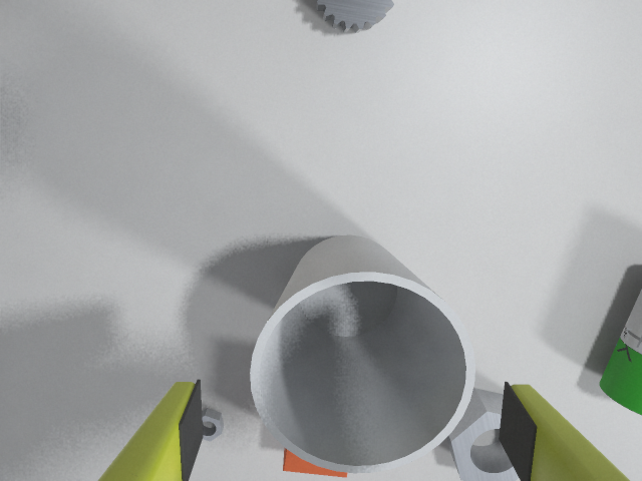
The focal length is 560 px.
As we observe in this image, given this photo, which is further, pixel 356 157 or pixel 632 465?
pixel 632 465

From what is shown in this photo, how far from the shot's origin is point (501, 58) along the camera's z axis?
23.3cm

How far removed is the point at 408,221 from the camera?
0.251m

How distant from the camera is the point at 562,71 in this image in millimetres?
234

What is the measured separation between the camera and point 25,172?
0.242m

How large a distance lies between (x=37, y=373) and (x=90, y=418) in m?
0.034

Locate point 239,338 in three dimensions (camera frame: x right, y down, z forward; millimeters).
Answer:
(-39, 46, 266)

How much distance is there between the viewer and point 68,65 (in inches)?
9.07

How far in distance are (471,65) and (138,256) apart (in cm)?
16.7

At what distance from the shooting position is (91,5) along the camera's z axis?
0.735 feet

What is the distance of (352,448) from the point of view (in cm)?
19.9

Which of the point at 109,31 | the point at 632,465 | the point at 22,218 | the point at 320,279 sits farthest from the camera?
the point at 632,465

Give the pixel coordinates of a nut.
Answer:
(214, 419)

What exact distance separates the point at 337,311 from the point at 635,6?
7.01 inches

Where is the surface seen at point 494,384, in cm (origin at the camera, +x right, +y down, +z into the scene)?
(8.5, 7.1, 27.5)

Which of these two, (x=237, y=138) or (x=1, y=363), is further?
(x=1, y=363)

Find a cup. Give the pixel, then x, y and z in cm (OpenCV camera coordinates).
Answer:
(360, 361), at (1.7, 5.3, 24.4)

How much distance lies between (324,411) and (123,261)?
11.4 cm

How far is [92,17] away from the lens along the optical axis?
0.225 metres
